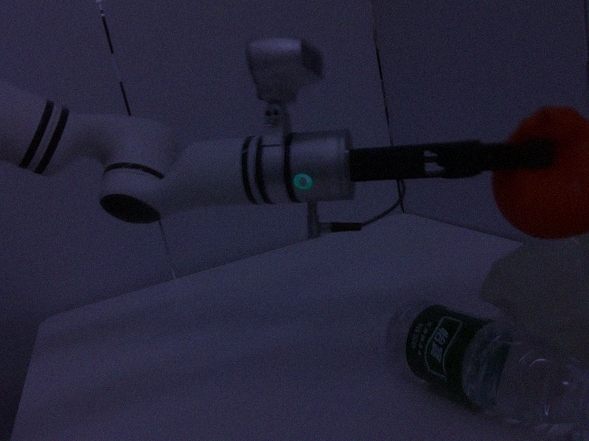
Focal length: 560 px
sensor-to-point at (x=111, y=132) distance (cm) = 48.3
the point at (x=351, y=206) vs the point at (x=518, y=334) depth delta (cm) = 56.4
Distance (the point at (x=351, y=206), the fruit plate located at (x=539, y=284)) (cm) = 46.2
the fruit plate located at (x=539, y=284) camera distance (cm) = 50.5
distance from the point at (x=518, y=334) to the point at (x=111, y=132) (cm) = 36.1
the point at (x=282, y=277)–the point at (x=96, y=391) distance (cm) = 28.7
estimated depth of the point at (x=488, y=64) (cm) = 68.4
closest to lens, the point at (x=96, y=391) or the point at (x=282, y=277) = point at (x=96, y=391)
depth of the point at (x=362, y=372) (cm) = 47.4
